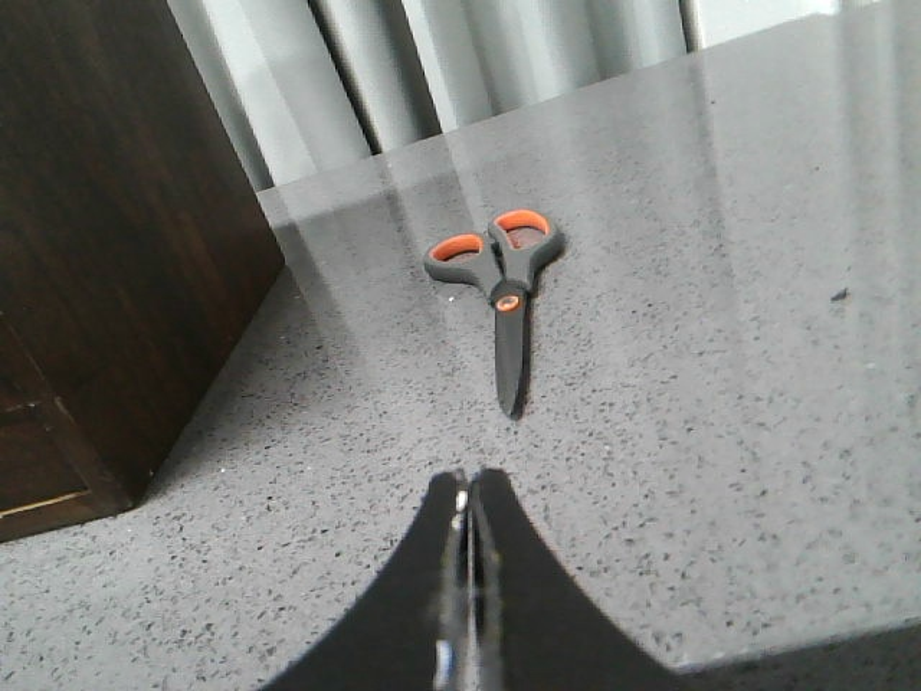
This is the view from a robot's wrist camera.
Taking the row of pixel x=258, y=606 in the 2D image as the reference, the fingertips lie above it.
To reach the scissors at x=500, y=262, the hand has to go right.
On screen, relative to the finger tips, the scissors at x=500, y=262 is higher.
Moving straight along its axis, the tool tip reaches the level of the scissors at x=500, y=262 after 11 inches.
